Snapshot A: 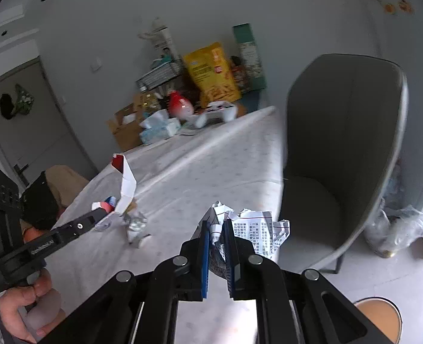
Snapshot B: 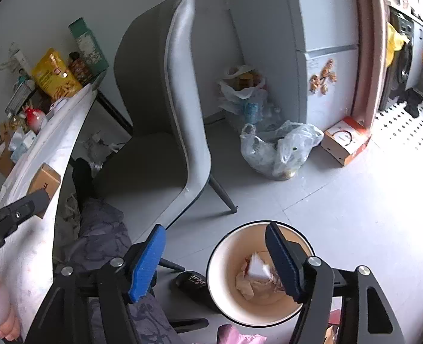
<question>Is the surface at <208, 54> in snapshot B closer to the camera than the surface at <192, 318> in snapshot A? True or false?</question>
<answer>false</answer>
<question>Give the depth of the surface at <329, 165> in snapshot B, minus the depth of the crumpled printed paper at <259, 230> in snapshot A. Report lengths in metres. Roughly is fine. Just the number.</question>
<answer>0.73</answer>
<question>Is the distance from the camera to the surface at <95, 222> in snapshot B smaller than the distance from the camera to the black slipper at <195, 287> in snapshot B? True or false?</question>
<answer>true</answer>
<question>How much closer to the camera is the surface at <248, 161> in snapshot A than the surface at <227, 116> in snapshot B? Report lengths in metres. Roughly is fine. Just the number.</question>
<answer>0.82</answer>
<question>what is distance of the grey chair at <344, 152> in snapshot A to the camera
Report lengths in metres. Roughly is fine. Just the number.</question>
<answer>0.44</answer>
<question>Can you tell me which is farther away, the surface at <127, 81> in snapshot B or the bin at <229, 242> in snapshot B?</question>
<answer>surface at <127, 81> in snapshot B</answer>
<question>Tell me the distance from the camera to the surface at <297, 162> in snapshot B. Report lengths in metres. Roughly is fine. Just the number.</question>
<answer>0.79</answer>
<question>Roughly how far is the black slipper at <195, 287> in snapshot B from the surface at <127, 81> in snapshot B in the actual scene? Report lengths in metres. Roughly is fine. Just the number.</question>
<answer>0.83</answer>
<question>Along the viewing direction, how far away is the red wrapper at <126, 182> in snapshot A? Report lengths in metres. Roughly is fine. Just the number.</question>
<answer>0.19</answer>
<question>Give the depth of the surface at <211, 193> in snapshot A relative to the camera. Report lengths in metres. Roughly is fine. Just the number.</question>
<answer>0.32</answer>
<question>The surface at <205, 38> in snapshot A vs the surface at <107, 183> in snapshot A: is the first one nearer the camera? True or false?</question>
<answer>false</answer>
